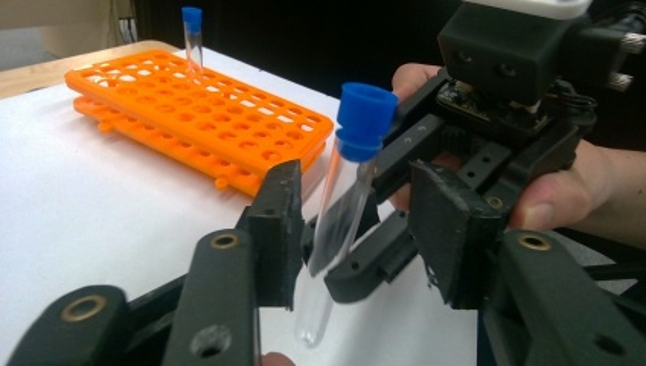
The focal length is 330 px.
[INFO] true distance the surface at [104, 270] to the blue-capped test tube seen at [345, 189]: 200 mm.
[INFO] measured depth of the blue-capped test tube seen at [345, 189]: 107 mm.
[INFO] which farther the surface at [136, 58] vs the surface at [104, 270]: The surface at [136, 58].
